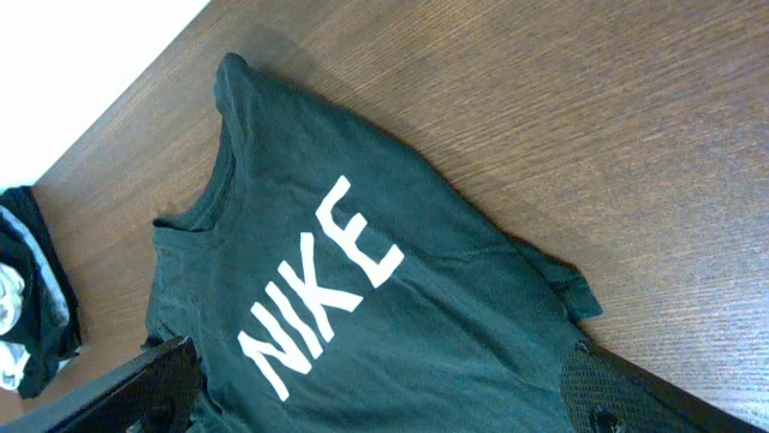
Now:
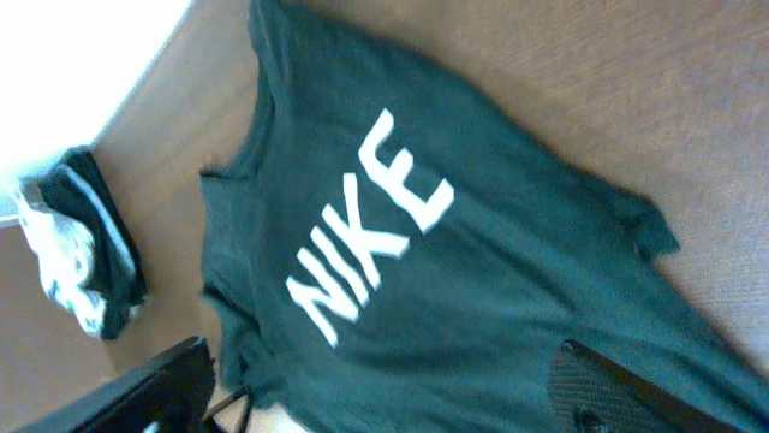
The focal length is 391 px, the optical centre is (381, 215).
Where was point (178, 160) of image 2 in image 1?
[130, 207]
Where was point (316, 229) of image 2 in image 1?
[272, 283]
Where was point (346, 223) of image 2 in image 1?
[302, 279]
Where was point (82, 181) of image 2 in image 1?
[19, 223]
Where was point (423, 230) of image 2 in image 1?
[376, 288]
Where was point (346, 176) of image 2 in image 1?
[303, 234]
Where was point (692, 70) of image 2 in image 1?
[603, 160]
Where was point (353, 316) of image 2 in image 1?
[306, 371]
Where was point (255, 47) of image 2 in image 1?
[219, 108]
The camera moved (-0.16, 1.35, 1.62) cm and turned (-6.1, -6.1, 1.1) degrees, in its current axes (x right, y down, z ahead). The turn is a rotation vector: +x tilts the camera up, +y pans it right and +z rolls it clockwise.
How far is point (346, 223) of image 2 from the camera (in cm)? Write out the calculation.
Same point in image 1: (302, 279)
Lens distortion: small
Without the rotation = (302, 279) rotated by (6.1, 6.1, -1.1) degrees = (346, 237)
Parallax in y = 237 - 223 = 14 px
Pixels from centre = 237 - 215 = 22 px
Depth = (focal length * move down - pixels from centre * move ahead) / parallax = (391 * 1.35 - 22 * 1.62) / 14 = (527.85 - 35.64) / 14 = 492.21 / 14 = 35.2 cm
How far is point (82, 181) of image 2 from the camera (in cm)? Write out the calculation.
Same point in image 1: (19, 223)
Lens distortion: small
Without the rotation = (19, 223) rotated by (6.1, 6.1, -1.1) degrees = (89, 188)
Parallax in x = 89 - 82 = 7 px, too small to triangulate
Estimated depth ~ 62.6 cm
